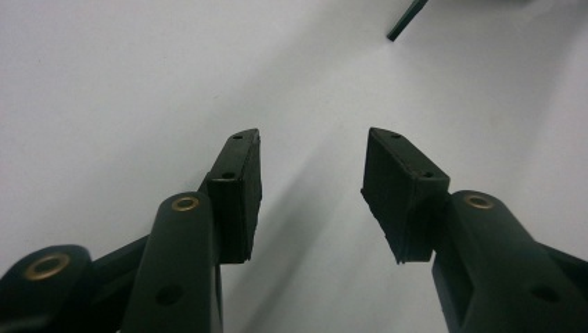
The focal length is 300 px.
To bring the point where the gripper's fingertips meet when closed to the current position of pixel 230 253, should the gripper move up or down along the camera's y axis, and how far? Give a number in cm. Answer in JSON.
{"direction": "down", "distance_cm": 2.8}

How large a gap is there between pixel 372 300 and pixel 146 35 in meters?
0.169

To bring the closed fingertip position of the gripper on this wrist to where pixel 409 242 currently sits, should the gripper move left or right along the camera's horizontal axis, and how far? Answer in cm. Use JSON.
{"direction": "right", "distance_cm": 2.7}

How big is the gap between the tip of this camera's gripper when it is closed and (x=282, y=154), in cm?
3.4

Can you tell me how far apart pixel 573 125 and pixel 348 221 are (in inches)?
6.10

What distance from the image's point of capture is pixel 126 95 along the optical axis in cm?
14.2

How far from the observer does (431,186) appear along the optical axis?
0.249 feet

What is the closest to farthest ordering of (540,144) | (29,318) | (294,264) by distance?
1. (29,318)
2. (294,264)
3. (540,144)

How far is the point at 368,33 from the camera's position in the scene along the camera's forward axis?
183 mm

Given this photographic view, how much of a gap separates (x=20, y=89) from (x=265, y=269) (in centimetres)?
13.7

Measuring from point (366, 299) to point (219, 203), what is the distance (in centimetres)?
7.7

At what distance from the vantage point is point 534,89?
184mm

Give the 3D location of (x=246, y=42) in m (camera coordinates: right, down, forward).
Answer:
(-0.027, -0.069, 0.166)

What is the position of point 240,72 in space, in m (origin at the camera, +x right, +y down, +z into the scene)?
(-0.028, -0.049, 0.157)

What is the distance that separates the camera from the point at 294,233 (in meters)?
0.125

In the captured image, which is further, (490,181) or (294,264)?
(490,181)

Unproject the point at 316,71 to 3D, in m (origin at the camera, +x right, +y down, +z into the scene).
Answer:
(0.012, -0.052, 0.164)

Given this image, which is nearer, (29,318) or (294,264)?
(29,318)

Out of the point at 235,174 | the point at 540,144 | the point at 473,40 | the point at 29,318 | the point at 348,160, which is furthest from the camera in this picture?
the point at 473,40

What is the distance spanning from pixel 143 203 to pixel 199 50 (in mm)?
86

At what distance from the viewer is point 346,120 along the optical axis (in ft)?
0.504

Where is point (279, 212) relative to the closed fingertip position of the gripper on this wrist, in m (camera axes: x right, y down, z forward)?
(-0.011, 0.024, 0.021)

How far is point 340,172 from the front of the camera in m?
0.141

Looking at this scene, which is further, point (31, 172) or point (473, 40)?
point (473, 40)

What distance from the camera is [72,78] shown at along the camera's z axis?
0.142 m

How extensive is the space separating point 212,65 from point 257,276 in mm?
107

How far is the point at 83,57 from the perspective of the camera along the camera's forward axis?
0.483 feet
